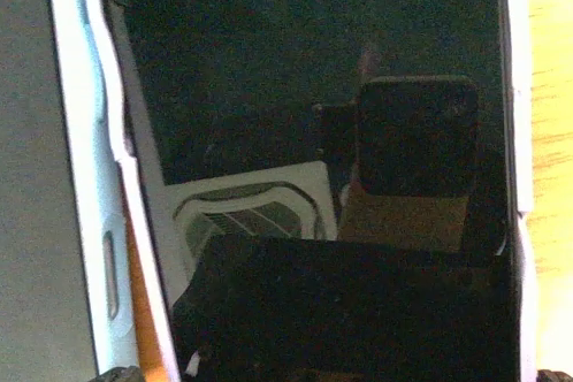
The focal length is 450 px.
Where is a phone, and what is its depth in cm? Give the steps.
Location: (342, 299)
Edges: (137, 239), (524, 230)
Span in the image = √((524 − 137)² + (239 − 230)²) = 387 px
True span ≈ 7.5 cm
Distance = focal length × true span ÷ span in the image = 450 × 7.5 ÷ 387 = 8.7 cm
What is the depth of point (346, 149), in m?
0.083
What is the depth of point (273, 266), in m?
0.089
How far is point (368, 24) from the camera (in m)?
0.078
